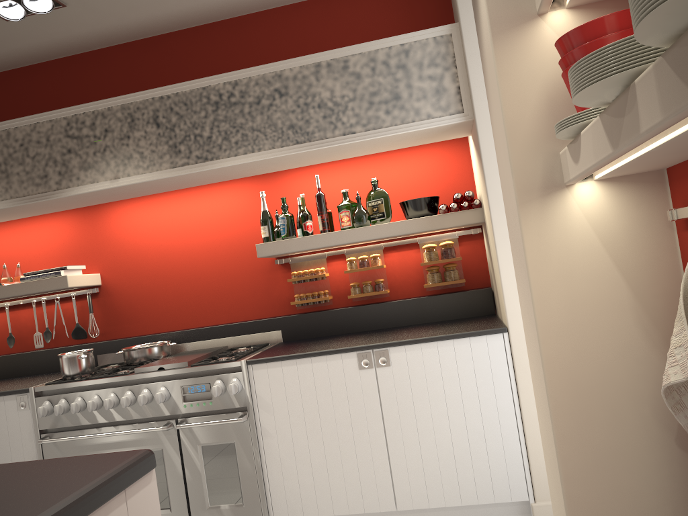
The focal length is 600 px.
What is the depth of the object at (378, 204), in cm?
371.4
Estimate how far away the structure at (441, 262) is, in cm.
372.0
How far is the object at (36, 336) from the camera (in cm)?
428.7
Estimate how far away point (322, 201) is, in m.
3.683
